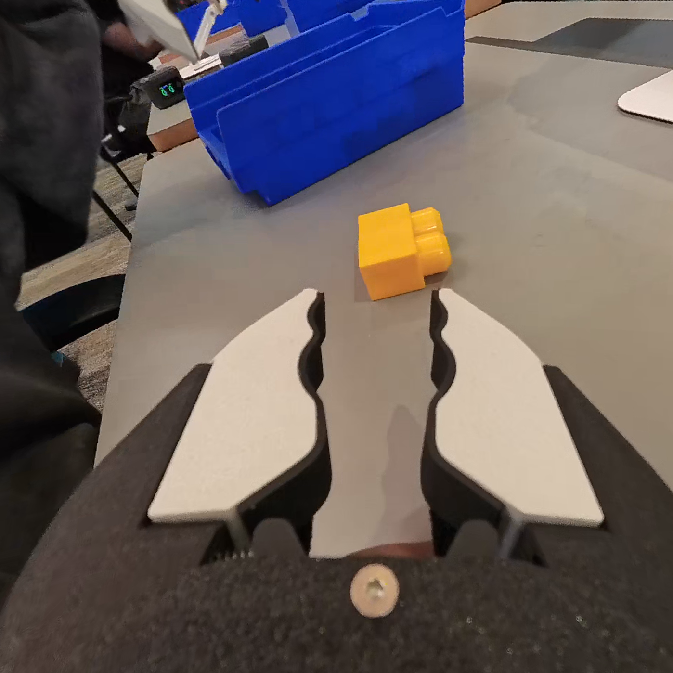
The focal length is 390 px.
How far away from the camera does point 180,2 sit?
1371 millimetres

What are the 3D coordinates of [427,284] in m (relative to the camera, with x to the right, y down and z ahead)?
(0.064, -0.036, 0.258)

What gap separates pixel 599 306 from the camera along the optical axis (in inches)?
7.80

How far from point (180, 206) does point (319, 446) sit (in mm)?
514

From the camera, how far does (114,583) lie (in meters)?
0.06

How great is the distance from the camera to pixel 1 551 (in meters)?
0.25

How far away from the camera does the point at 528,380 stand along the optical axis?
0.277ft

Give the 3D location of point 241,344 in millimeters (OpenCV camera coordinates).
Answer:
(-23, 2, 102)

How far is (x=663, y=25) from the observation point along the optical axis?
410mm

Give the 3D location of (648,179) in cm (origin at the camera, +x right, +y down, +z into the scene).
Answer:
(22.4, -11.2, 24.9)

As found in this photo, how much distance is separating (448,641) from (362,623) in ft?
0.03

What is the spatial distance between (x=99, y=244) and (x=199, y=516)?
9.806ft

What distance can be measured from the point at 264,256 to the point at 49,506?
0.759ft

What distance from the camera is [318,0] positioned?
0.78 meters

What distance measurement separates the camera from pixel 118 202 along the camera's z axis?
120.15 inches

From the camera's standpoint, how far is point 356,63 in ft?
1.19
